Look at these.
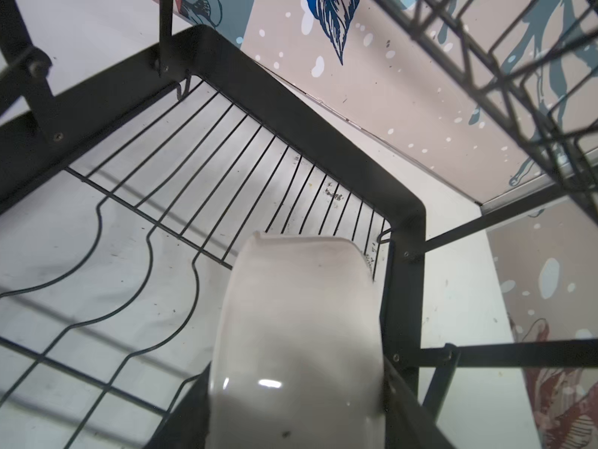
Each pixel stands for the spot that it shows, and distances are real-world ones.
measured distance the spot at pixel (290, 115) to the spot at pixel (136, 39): 7.2 inches
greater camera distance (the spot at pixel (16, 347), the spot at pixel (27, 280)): the spot at pixel (27, 280)
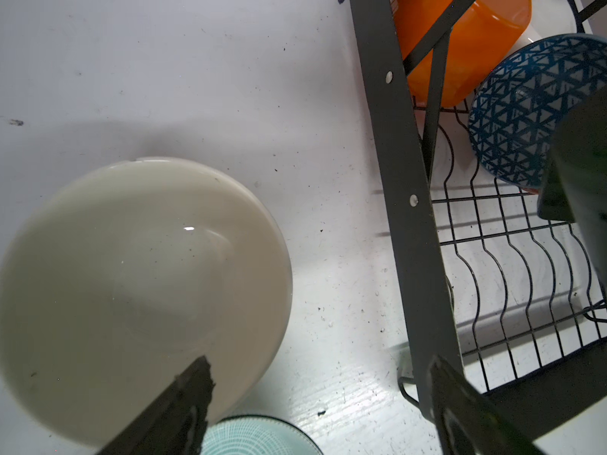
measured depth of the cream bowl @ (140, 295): 6.4 inches
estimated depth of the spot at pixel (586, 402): 7.6 inches
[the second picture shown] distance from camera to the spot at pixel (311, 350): 8.0 inches
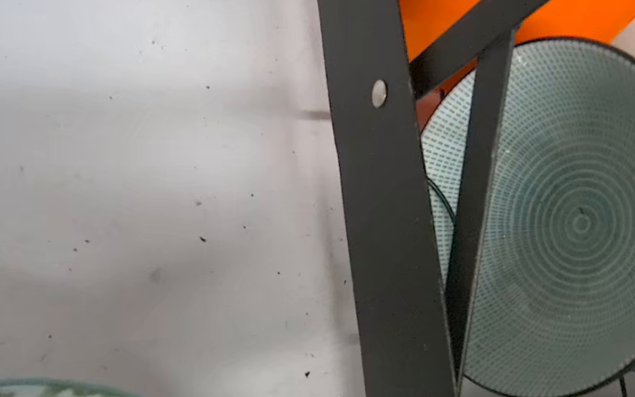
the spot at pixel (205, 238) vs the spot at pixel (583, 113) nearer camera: the spot at pixel (583, 113)
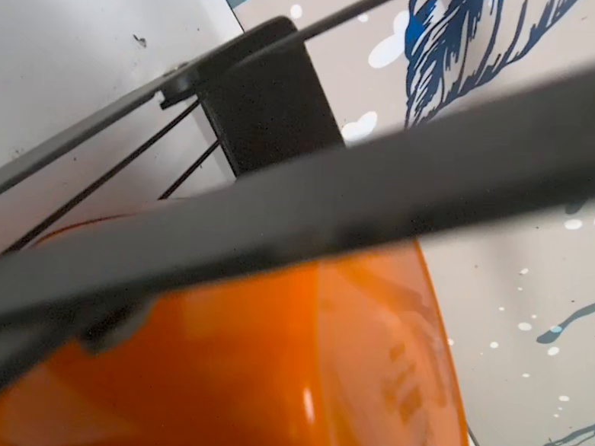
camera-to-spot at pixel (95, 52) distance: 7.6 inches
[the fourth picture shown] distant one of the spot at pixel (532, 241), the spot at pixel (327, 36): the spot at pixel (532, 241)
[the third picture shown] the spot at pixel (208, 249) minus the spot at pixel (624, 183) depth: 1.6 inches
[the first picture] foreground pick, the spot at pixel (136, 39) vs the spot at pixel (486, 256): the spot at pixel (136, 39)
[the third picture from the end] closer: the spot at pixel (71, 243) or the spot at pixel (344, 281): the spot at pixel (71, 243)
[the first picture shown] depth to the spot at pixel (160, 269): 7.4 inches
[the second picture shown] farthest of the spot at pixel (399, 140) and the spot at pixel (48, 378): the spot at pixel (399, 140)
